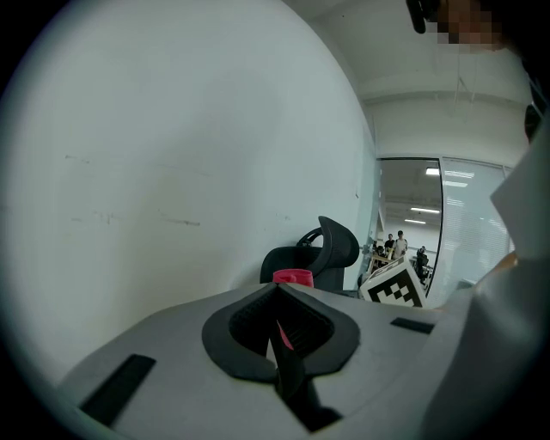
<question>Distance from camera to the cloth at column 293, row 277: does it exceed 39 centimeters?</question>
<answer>no</answer>
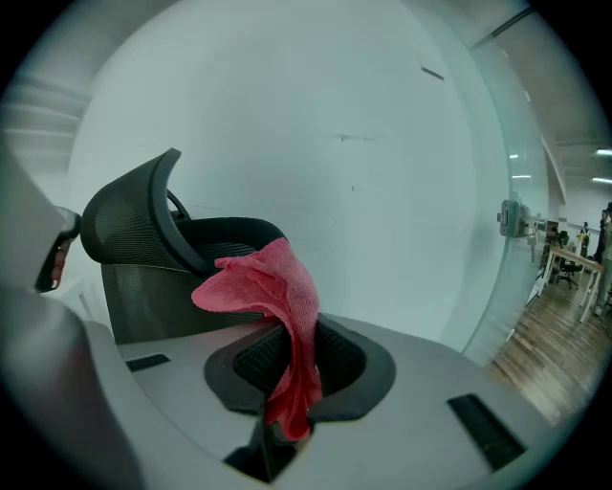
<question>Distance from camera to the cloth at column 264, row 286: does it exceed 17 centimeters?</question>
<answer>no</answer>
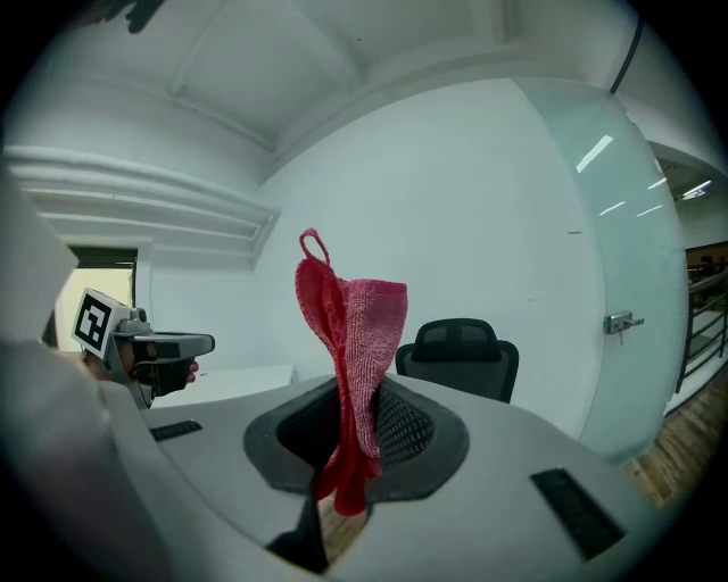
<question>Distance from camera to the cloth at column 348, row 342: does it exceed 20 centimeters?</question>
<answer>no</answer>
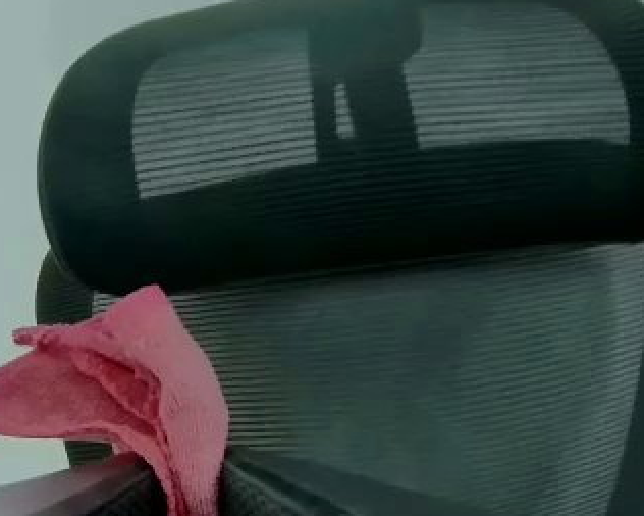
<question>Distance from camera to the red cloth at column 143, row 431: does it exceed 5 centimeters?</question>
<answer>yes</answer>
